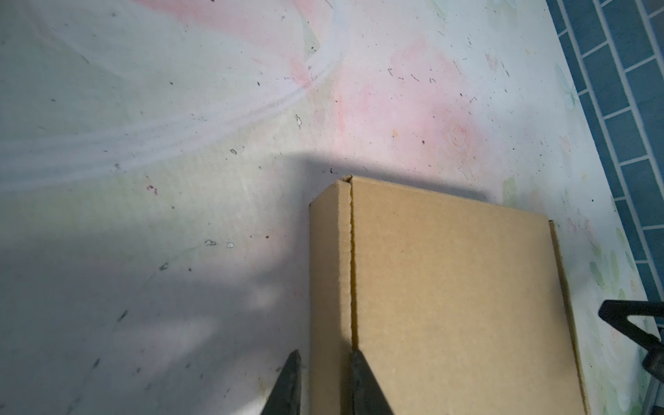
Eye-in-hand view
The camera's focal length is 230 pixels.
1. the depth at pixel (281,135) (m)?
about 0.146 metres
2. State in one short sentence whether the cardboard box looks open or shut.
The cardboard box looks shut.
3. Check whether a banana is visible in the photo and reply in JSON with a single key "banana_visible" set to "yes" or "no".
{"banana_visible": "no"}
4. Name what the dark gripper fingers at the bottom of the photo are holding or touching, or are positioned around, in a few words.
The edge of a cardboard box
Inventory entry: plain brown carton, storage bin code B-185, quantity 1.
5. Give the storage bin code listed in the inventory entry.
B-185
